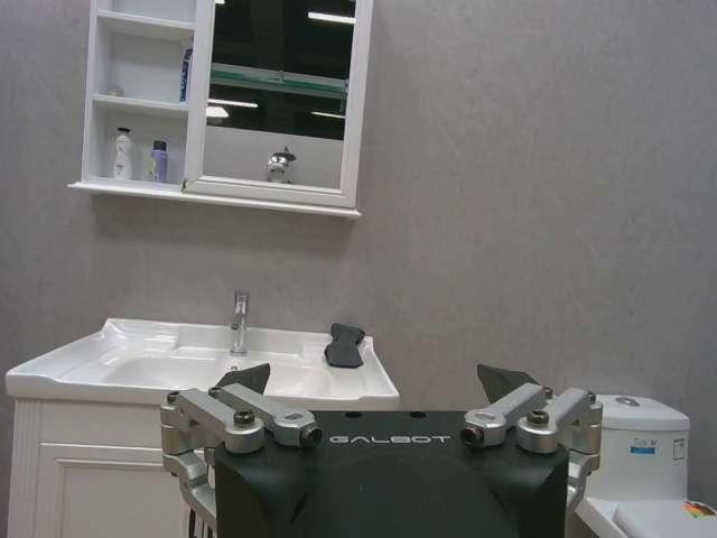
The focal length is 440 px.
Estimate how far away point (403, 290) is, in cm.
139.2
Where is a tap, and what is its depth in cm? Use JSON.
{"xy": [238, 350], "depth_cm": 127.2}
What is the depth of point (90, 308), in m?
1.296
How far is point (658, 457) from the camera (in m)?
1.315
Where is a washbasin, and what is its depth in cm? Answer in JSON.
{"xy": [132, 361], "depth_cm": 115.0}
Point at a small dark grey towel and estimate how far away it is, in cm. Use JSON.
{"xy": [342, 353], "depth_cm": 126.1}
